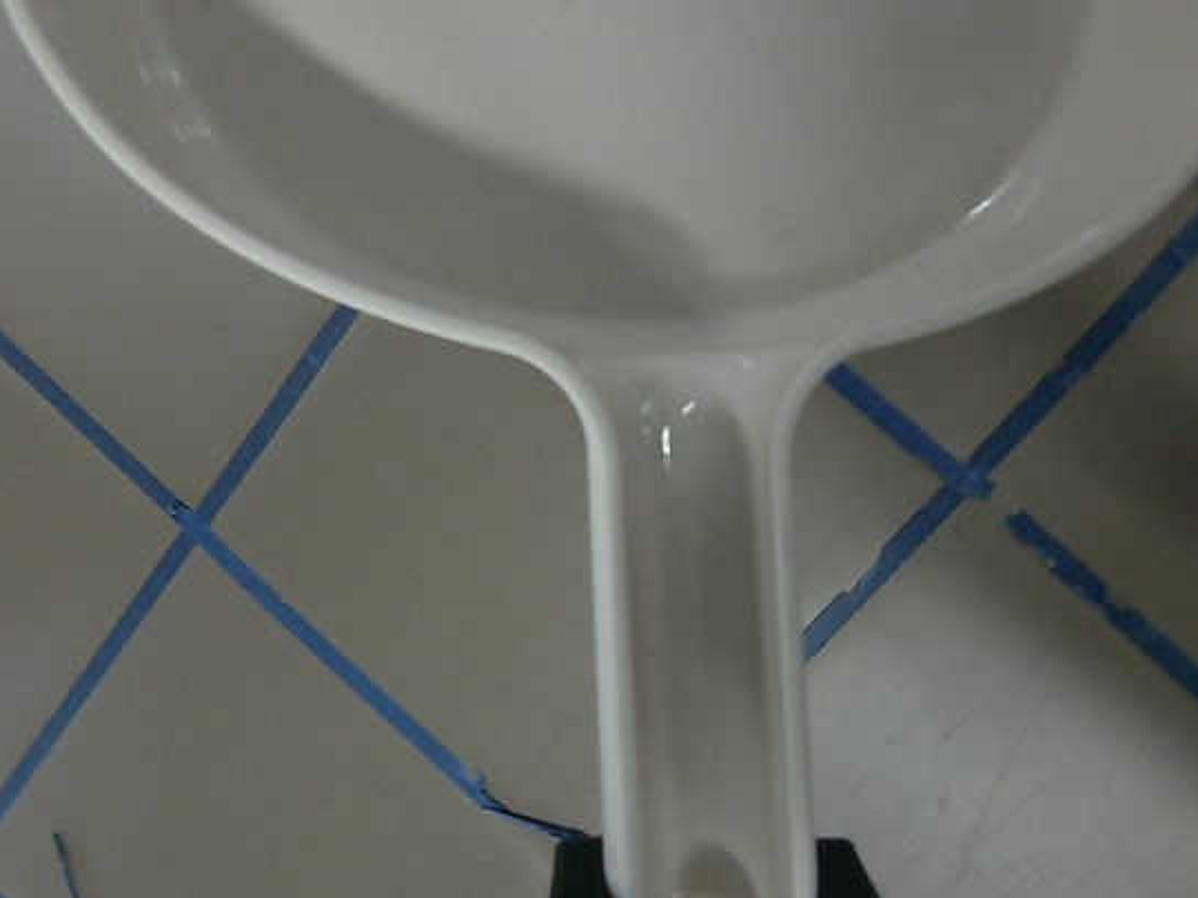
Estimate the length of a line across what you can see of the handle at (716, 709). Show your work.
Actual size ~ 2.8 cm
Endpoints: (601, 715), (801, 706)
Size in pixels = sqrt((801 - 601)**2 + (715 - 706)**2) = 200 px
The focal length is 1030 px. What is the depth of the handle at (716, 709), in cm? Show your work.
Distance from the camera = focal length * actual size / size in pixels = 1030 * 2.8 / 200 = 14.4 cm
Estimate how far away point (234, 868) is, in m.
0.50
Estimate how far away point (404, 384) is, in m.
0.44
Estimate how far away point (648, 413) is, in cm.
15.5
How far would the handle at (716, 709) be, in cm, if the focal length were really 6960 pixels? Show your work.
Distance from the camera = focal length * actual size / size in pixels = 6960 * 2.8 / 200 = 97.4 cm
